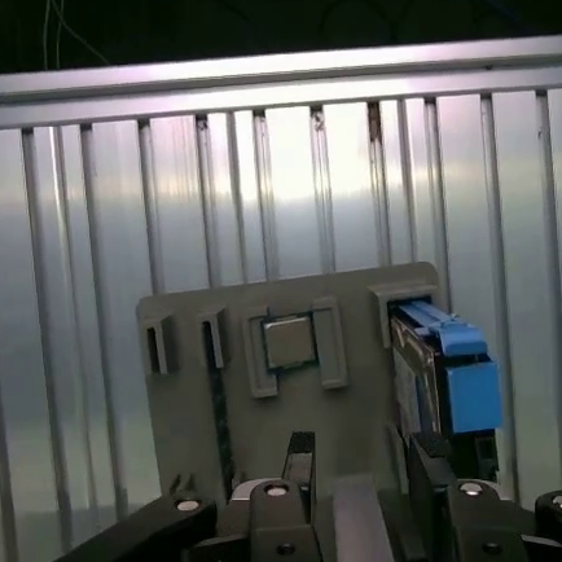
Input: If this shot were printed on clear film and looked at from the back, would the disk appear on the right or left of the processor chip at 289,343?
[A] right [B] left
Output: B
Input: In image pixel coordinates, with x growing rightward, does the processor chip at 289,343 have a smaller x value than the disk?
[A] yes [B] no
Output: A
Input: If the processor chip at 289,343 and the disk were lined up directly in front of the lens without changing how far each is from it, which would be at least partly hidden, the disk or the processor chip at 289,343?
[A] the processor chip [B] the disk
Output: A
Input: Suppose the processor chip at 289,343 and the disk traded spots. Would the processor chip at 289,343 then be farther from the camera than the disk?
[A] no [B] yes
Output: A
